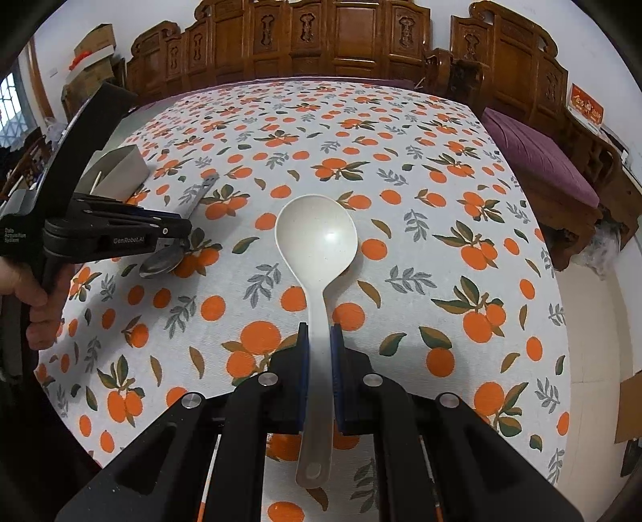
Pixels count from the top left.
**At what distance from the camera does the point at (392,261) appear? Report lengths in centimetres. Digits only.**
18.8

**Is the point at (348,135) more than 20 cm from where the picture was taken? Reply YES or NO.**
YES.

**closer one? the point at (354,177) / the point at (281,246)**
point at (281,246)

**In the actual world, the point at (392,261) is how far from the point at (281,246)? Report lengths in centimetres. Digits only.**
8.8

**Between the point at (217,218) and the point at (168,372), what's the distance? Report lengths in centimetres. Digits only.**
14.8

